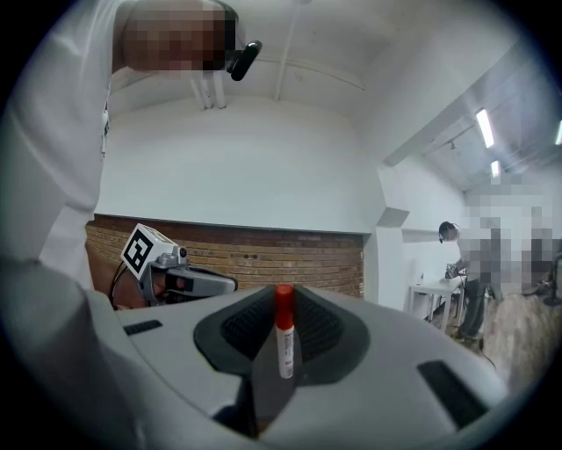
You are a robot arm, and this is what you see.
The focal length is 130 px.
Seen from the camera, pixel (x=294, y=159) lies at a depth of 117.2 cm.
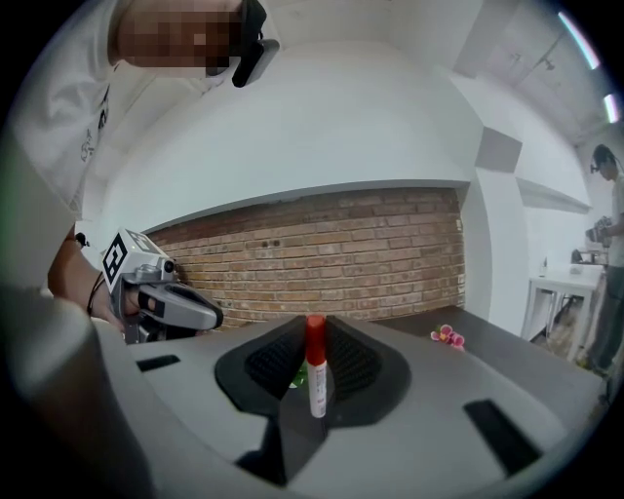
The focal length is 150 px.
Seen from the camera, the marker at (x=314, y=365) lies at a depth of 11.1 cm.
